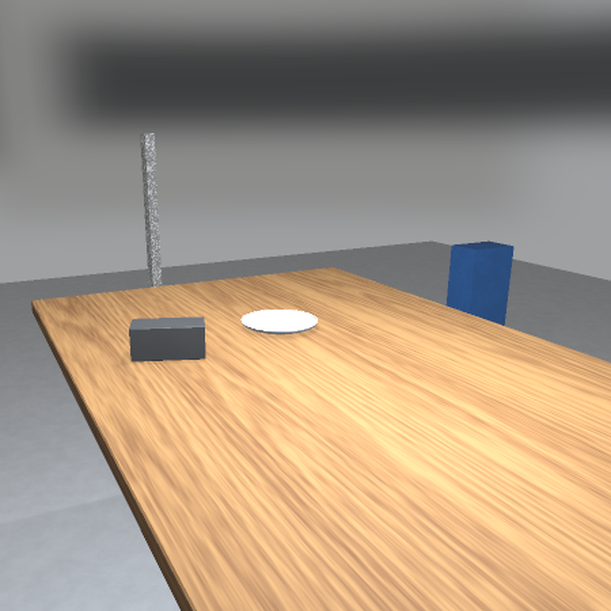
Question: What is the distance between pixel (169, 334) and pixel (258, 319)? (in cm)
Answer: 26 cm

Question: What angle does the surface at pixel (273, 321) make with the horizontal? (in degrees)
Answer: 2 deg

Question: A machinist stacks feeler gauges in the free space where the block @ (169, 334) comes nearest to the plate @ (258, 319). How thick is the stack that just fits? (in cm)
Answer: 10 cm

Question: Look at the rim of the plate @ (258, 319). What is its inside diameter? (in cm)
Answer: 14 cm

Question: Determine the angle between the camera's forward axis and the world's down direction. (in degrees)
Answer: 75 deg

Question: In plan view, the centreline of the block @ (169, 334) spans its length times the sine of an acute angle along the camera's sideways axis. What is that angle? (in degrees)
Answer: 80 deg

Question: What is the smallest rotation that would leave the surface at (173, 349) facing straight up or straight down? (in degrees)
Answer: 90 deg

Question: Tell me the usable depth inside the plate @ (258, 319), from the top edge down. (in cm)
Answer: 1 cm

